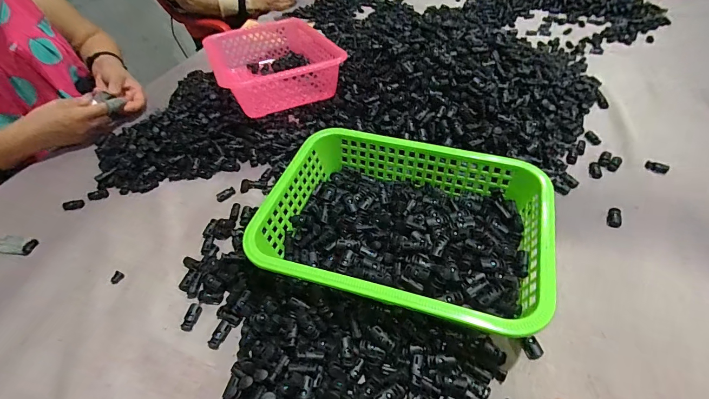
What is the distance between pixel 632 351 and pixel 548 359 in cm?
8.0

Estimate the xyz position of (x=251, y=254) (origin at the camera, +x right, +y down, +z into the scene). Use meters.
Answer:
(-0.104, 0.055, 0.358)

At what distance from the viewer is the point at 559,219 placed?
1.512ft

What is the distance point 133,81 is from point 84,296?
0.487 meters

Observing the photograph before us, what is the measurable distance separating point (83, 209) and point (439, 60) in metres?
0.584

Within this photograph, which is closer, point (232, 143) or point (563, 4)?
point (232, 143)

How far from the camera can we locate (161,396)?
0.337 meters

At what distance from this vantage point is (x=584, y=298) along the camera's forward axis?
1.260 feet

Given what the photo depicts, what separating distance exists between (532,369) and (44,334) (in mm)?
505

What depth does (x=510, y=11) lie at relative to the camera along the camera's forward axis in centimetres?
102.2

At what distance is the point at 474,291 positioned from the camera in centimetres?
33.0

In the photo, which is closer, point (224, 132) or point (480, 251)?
point (480, 251)

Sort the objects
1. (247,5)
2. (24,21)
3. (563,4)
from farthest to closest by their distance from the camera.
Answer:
1. (247,5)
2. (563,4)
3. (24,21)

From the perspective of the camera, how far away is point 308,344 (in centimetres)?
34.1

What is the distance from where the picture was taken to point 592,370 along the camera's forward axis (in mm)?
334

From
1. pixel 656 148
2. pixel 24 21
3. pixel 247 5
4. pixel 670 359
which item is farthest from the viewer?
pixel 247 5

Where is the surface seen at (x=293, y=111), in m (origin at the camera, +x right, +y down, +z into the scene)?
(-0.118, -0.169, 0.672)

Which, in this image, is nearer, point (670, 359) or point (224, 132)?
point (670, 359)

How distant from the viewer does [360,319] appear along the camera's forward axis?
1.143 feet

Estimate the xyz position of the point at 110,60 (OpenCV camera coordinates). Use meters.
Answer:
(-0.513, -0.292, 0.735)

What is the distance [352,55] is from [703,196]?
1.927ft

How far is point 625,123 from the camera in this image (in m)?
0.593

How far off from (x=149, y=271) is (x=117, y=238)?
9.0 cm
